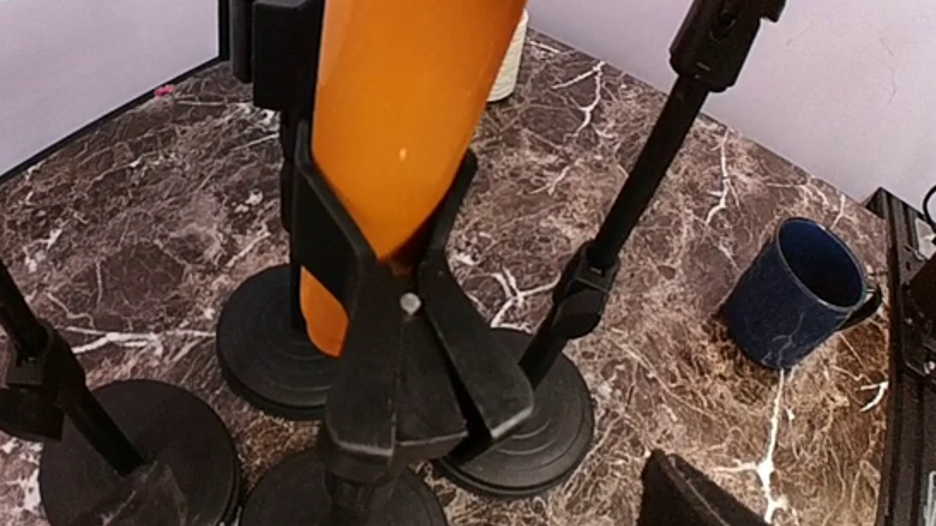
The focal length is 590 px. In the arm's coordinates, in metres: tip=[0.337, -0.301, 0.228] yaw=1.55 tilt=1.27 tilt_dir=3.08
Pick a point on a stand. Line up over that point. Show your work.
Stand: at (393, 365)
Spot straight below the gripper: below the image
Offset right in the image ~ -0.004 m
Offset up in the image ~ 0.026 m
Image right, in the arm's axes = (cos(yaw), sin(yaw)) = (cos(1.55), sin(1.55)) = (0.021, 1.000)
Image up, in the arm's axes = (-sin(yaw), cos(yaw)) = (-1.000, 0.021)
Move = offset right * image right + offset up * image up = -0.004 * (0.021, 1.000) + 0.026 * (-1.000, 0.021) = (-0.026, -0.003) m
Target = tip + move = (0.337, -0.301) + (-0.026, -0.003) = (0.311, -0.304) m
Distance to move = sqrt((-0.026)**2 + (-0.003)**2) = 0.026 m
Already lined up (within 0.02 m)? 0.026 >= 0.02, so no
